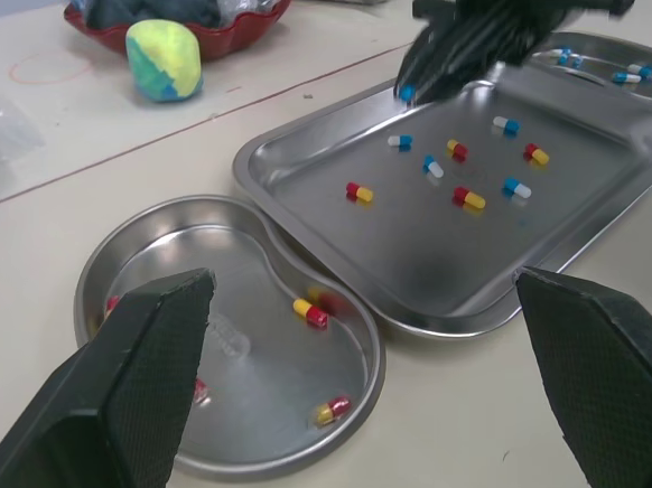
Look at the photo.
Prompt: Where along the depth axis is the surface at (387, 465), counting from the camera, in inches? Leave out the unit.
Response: 7.0

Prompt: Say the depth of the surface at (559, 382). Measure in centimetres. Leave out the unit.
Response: 8.4

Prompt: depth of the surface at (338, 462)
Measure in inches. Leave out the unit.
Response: 7.1

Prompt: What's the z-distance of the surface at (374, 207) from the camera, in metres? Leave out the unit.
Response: 0.298

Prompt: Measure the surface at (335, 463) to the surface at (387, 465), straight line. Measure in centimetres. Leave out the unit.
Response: 2.1

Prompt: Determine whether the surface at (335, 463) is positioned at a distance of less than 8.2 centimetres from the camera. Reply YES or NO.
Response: NO

